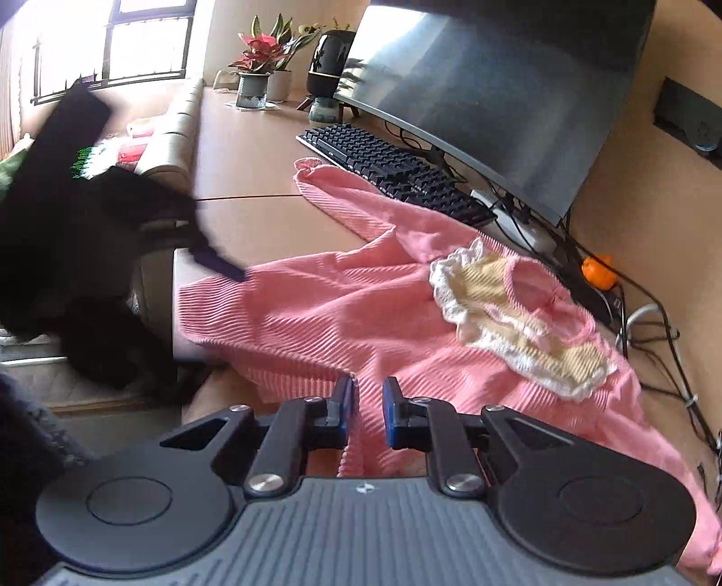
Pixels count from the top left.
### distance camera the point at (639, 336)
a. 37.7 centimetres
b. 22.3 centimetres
a

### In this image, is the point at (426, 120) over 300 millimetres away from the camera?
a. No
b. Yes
b

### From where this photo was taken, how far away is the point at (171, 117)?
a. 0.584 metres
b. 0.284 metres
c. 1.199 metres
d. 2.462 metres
a

